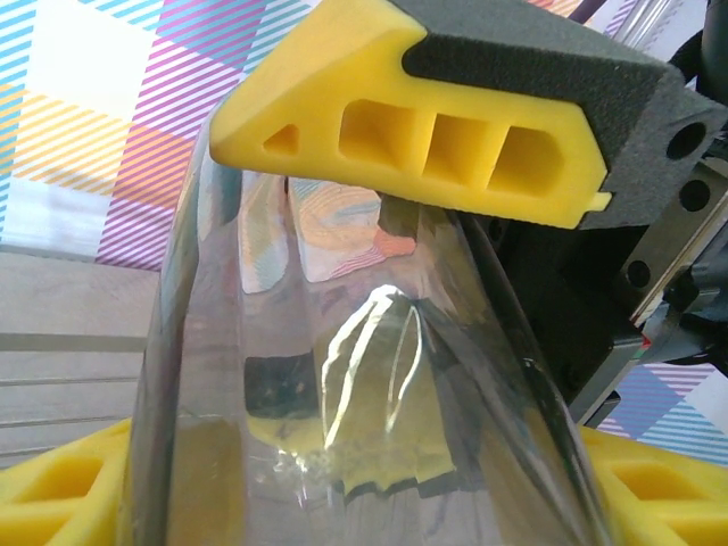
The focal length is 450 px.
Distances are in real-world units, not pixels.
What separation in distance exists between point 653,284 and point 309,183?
0.073 m

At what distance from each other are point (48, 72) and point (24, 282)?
19.7 cm

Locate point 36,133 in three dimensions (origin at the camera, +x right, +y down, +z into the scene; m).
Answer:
(-0.301, -0.132, 0.415)

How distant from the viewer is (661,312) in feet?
0.324

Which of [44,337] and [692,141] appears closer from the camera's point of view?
[692,141]

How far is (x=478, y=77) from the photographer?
0.194 feet

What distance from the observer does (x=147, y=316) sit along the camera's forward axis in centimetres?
47.2

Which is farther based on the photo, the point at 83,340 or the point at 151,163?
the point at 151,163

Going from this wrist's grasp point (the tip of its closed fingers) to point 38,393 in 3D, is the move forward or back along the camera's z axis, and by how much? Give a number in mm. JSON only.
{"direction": "forward", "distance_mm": 255}

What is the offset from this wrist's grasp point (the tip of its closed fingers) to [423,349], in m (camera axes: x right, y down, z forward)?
(0.009, -0.024, -0.026)

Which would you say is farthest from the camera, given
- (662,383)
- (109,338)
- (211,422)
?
(662,383)

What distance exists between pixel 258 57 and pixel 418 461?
49.4 cm

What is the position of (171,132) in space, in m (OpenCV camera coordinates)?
(-0.198, -0.151, 0.471)

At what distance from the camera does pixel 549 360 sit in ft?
0.362

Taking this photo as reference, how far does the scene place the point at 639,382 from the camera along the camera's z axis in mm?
625

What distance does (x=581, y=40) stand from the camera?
6.3 cm

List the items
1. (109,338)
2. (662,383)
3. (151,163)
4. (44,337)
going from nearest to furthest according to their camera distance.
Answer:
(44,337) < (109,338) < (151,163) < (662,383)

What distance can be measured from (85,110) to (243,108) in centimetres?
44.8

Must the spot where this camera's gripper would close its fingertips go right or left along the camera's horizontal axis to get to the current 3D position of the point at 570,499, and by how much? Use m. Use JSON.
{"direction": "right", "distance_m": 0.027}

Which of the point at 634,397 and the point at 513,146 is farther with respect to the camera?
the point at 634,397

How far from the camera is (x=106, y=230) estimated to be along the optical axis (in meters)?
0.498

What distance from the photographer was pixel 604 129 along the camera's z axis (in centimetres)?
6.2

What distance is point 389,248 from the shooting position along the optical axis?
0.072m

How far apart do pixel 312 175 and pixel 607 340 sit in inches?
2.76

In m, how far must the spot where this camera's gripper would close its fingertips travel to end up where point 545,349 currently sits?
0.053

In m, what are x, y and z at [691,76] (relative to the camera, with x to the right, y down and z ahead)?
(0.110, -0.066, 0.146)
